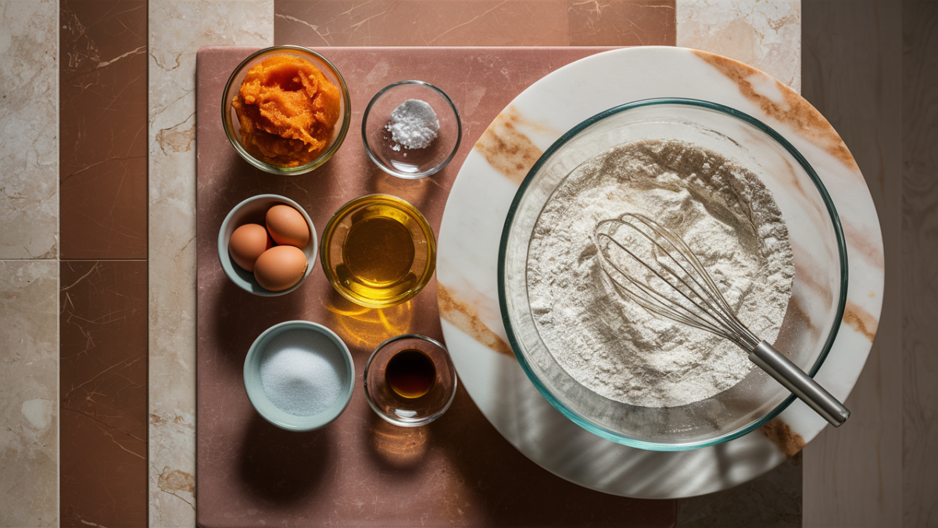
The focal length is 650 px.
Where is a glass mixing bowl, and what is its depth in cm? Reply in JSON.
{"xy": [802, 304], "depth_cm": 54.2}
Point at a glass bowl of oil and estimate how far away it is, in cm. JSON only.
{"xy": [378, 251], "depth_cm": 64.6}
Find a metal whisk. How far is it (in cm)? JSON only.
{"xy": [693, 298], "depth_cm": 56.6}
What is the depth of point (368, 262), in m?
0.647
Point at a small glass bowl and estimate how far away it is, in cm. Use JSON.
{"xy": [236, 127], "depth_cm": 63.2}
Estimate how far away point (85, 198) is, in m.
0.699
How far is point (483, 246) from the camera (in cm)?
58.8
